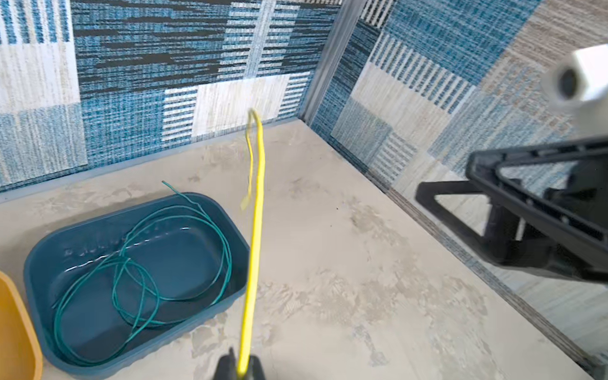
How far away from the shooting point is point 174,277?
1.343ft

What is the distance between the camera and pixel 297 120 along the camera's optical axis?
0.866m

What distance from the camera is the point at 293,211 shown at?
1.974 feet

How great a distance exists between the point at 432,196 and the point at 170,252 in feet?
1.110

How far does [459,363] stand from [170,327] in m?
0.427

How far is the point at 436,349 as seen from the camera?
521 mm

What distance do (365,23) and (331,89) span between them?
0.157 m

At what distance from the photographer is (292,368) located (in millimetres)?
404

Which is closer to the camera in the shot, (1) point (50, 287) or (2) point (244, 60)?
(1) point (50, 287)

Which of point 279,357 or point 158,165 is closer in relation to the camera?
point 279,357

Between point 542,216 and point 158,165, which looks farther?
point 158,165

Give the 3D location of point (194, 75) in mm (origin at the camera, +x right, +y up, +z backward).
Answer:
(-203, 195, -553)

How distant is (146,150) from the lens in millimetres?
567

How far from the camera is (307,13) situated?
2.208 feet

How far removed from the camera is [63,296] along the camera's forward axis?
0.324m

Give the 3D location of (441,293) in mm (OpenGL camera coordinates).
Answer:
(229, -169, -610)

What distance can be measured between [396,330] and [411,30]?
529mm

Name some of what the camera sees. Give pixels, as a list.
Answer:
- blue tub [81, 366]
- thin yellow cable [257, 238]
- teal cable [140, 277]
